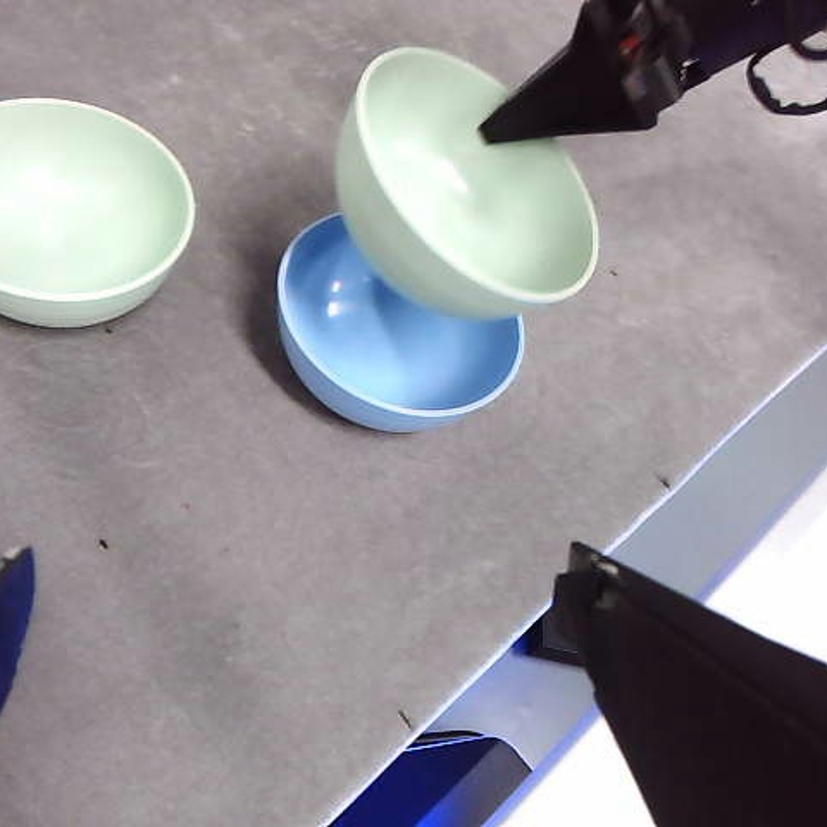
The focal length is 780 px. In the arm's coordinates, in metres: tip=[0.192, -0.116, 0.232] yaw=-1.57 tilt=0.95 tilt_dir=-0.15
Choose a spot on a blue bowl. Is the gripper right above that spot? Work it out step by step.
Blue bowl: pixel (402, 354)
Where the gripper would land: (187, 782)
Gap right in the picture ≈ 0.106 m
Gap up in the picture ≈ 0.228 m
Picture right, in the arm's axes = (cos(yaw), sin(yaw)) = (cos(-1.57), sin(-1.57)) = (0.001, -1.000)
Picture up, in the arm's axes = (-sin(yaw), cos(yaw)) = (1.000, 0.001)
Move = gap right * picture right + gap up * picture up = 0.106 * (0.001, -1.000) + 0.228 * (1.000, 0.001) = (0.228, -0.106) m
New position = tip + move = (0.192, -0.116) + (0.228, -0.106) = (0.420, -0.222) m
Distance to move = sqrt(0.228^2 + (-0.106)^2) = 0.251 m
Lined up (within 0.02 m)? 0.251 >= 0.02, so no
